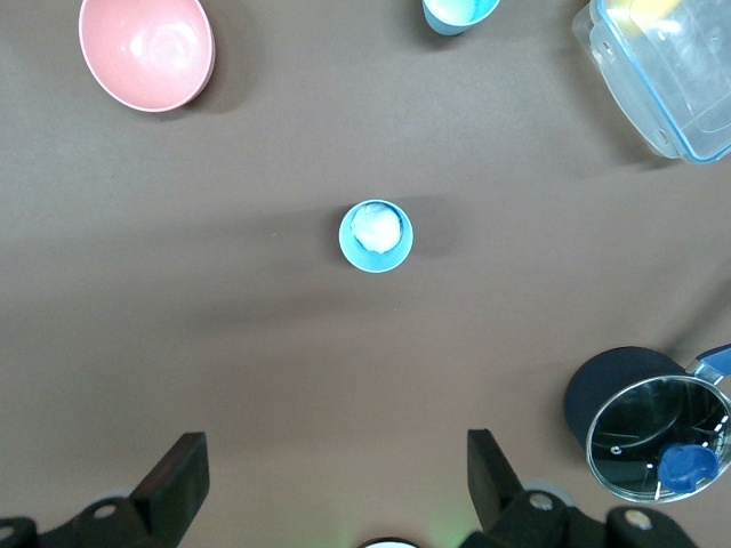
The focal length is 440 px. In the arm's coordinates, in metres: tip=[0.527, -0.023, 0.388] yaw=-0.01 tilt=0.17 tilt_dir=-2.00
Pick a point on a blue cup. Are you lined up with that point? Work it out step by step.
Blue cup: pixel (371, 262)
Going straight down, the gripper lands at: (377, 242)
Gap right in the picture ≈ -0.006 m
Gap up in the picture ≈ -0.021 m
Picture right, in the arm's axes = (cos(yaw), sin(yaw)) = (cos(-0.01), sin(-0.01)) = (1.000, -0.010)
Picture up, in the arm's axes = (-sin(yaw), cos(yaw)) = (0.010, 1.000)
Move = gap right × picture right + gap up × picture up = -0.006 × (1.000, -0.010) + (-0.021) × (0.010, 1.000) = (-0.006, -0.021) m
Target = tip + move = (0.527, -0.023) + (-0.006, -0.021) = (0.521, -0.044) m
Length of the move = √((-0.006)² + (-0.021)²) = 0.022 m
Lined up (within 0.02 m)? 0.022 ≥ 0.02, so no
